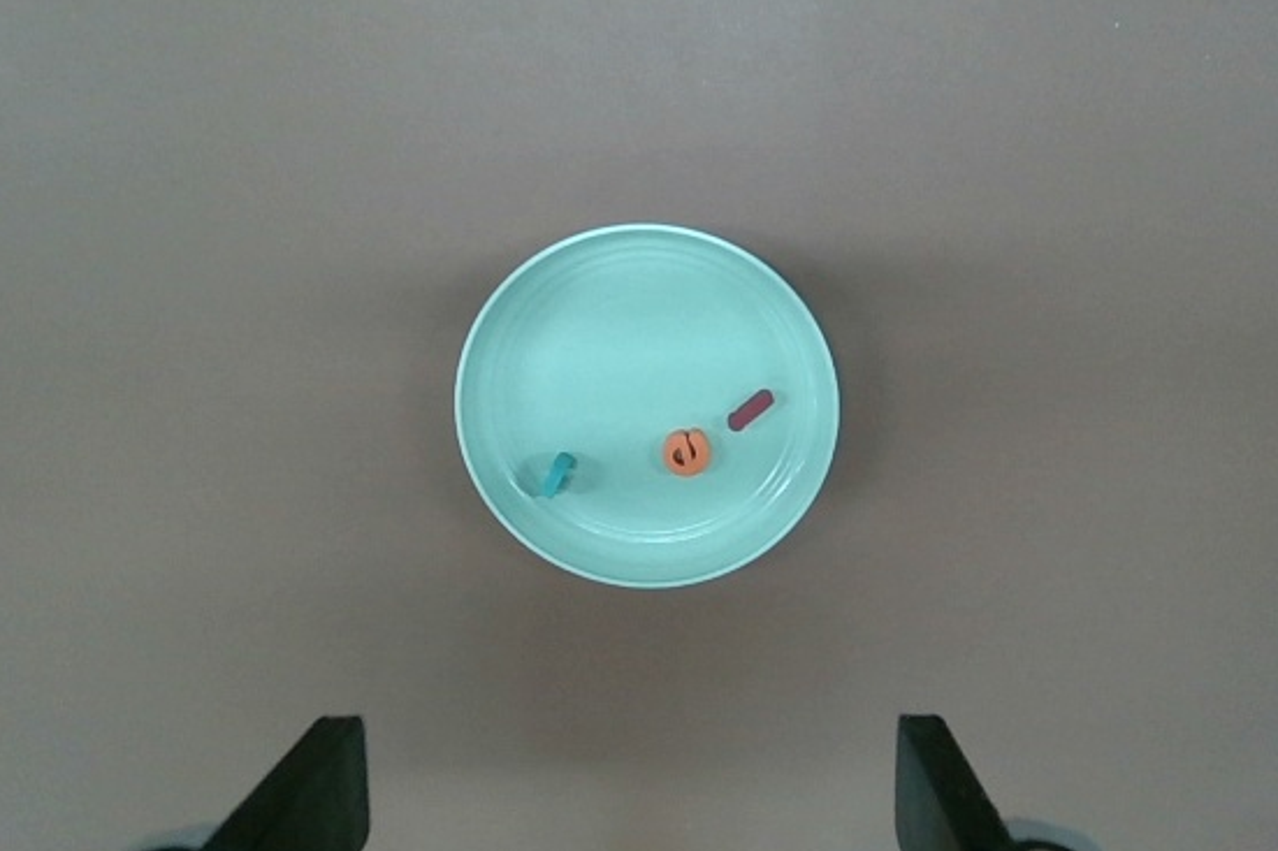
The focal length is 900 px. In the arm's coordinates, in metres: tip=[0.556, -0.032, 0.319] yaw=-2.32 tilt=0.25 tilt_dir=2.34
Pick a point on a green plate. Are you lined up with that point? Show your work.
Green plate: pixel (629, 337)
Where the gripper would land: (678, 311)
Offset right in the picture ≈ -0.026 m
Offset up in the picture ≈ -0.013 m
Picture right, in the arm's axes = (cos(yaw), sin(yaw)) = (cos(-2.32), sin(-2.32)) = (-0.681, -0.732)
Picture up, in the arm's axes = (-sin(yaw), cos(yaw)) = (0.732, -0.681)
Move = offset right × picture right + offset up × picture up = -0.026 × (-0.681, -0.732) + (-0.013) × (0.732, -0.681) = (0.008, 0.028) m
Goal = tip + move = (0.556, -0.032) + (0.008, 0.028) = (0.564, -0.004) m
Length of the move = √(0.008² + 0.028²) = 0.029 m
Lined up (within 0.02 m)? 0.029 ≥ 0.02, so no
